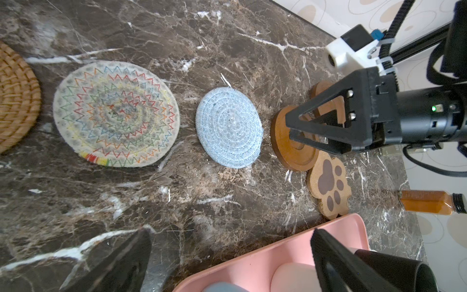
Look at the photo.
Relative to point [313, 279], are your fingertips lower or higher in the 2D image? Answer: higher
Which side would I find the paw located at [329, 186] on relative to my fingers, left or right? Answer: right
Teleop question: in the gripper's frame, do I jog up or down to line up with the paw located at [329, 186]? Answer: down
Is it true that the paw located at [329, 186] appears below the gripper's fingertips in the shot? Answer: no
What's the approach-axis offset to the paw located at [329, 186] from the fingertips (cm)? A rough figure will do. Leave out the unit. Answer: 18
